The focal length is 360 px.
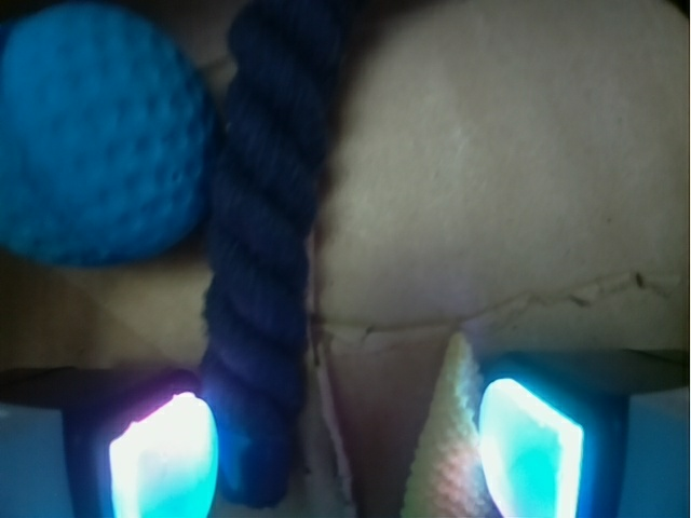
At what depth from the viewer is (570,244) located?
0.074m

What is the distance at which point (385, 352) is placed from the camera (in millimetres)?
80

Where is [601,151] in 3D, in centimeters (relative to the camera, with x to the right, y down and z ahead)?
(5.9, -2.4, 7.2)

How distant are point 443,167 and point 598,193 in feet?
0.109

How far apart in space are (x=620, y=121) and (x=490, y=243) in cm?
3.8

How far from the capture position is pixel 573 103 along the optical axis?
7.3 centimetres

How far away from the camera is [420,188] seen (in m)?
0.080

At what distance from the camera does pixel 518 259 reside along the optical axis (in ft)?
0.249

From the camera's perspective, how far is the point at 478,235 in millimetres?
77

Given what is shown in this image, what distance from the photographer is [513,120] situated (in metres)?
0.076

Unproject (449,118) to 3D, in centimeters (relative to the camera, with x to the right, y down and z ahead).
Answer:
(2.7, -3.3, 7.9)

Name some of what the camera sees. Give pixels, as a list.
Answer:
- knobbly turquoise ball (102,130)
- blue rope (259,270)

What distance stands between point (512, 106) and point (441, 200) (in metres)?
0.026

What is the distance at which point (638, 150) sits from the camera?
70mm
